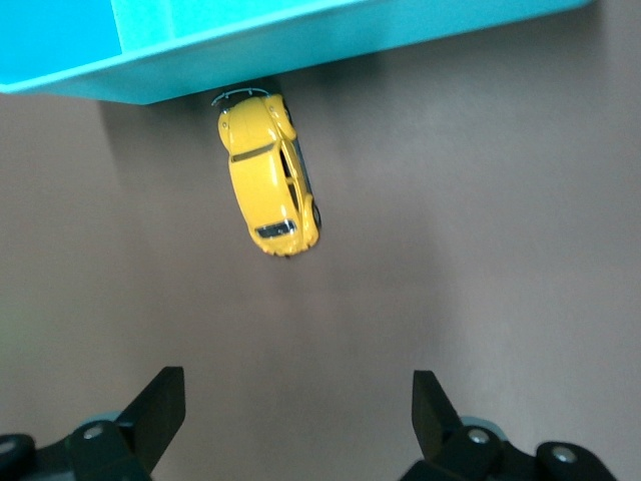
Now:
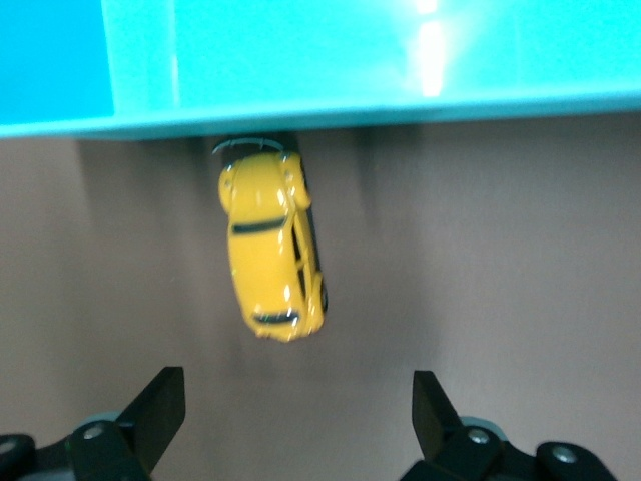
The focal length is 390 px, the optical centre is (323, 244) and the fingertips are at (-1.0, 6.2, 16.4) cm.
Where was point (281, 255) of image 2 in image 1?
[273, 173]
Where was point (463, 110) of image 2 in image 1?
[407, 26]
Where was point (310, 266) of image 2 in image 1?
[301, 185]
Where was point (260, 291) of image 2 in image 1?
[259, 206]
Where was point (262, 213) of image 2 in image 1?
[254, 142]
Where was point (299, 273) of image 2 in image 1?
[290, 187]
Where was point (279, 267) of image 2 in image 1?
[271, 183]
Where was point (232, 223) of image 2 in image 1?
[232, 155]
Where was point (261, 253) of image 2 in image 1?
[256, 173]
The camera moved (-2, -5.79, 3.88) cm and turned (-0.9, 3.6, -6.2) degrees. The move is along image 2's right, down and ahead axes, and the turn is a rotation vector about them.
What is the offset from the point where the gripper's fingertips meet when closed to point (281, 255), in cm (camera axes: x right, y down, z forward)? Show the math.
In image 1: (273, 173)
Lens distortion: small
With the camera's turn undone = (273, 173) rotated by (0.9, -3.6, 6.2) degrees = (256, 160)
Shift in y = 160 - 255 = -95 px
Pixels from centre = 160 - 244 = -84 px
Depth = (focal length * move down - pixels from centre * move ahead) / shift = (390 * (-5.79) - (-84) * 3.88) / (-95) = (-2258.1 - (-325.92)) / (-95) = -1932.18 / (-95) = 20.3 cm
Right of the camera = (x - centre x) * depth / focal length = (281 - 323) * 20.3 / 390 = -2.2 cm
Down from the camera = (y - centre y) * depth / focal length = (255 - 244) * 20.3 / 390 = 0.6 cm
From the fingertips = (right, down, depth) - fingertips = (-2.2, 0.6, 20.3) - (-1.0, 6.2, 16.4) = (-1.2, -5.6, 3.9) cm
Between the fingers? no
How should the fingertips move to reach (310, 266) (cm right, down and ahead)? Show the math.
In image 1: (301, 185)
Lens distortion: small
With the camera's turn undone = (301, 185) rotated by (0.9, -3.6, 6.2) degrees = (283, 175)
Shift in y = 175 - 266 = -91 px
Pixels from centre = 175 - 244 = -69 px
Depth = (focal length * move down - pixels from centre * move ahead) / shift = (390 * (-5.79) - (-69) * 3.88) / (-91) = (-2258.1 - (-267.72)) / (-91) = -1990.38 / (-91) = 21.9 cm
Right of the camera = (x - centre x) * depth / focal length = (310 - 323) * 21.9 / 390 = -0.7 cm
Down from the camera = (y - centre y) * depth / focal length = (266 - 244) * 21.9 / 390 = 1.2 cm
From the fingertips = (right, down, depth) - fingertips = (-0.7, 1.2, 21.9) - (-1.0, 6.2, 16.4) = (0.3, -5.0, 5.5) cm
Between the fingers? no
